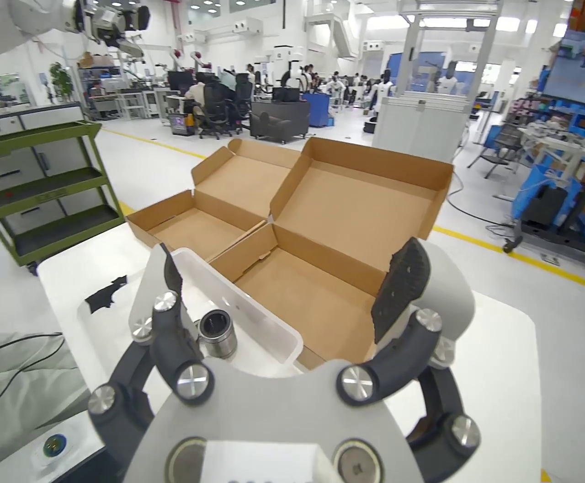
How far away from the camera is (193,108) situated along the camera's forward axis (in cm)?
368.5

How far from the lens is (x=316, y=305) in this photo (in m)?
0.435

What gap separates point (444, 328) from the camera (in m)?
0.076

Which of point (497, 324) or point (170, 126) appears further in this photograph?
point (170, 126)

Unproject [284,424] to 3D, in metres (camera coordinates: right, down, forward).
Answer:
(0.000, 0.046, 0.051)

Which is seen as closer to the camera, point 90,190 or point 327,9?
point 90,190

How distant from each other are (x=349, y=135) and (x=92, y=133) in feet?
13.653

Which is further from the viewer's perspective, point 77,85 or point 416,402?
point 77,85

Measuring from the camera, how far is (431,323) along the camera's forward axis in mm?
71

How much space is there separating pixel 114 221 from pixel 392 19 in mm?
6572

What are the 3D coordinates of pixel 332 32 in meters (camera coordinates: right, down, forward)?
(1.144, -4.826, 4.953)

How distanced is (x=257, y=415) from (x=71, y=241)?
182.9 cm

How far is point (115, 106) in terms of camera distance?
4327mm

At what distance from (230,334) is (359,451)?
0.316m

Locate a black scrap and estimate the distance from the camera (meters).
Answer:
(102, 293), 0.345 meters

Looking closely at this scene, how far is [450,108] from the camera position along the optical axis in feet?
7.161

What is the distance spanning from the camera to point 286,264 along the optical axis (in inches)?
20.56

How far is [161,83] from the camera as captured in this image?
14.237 ft
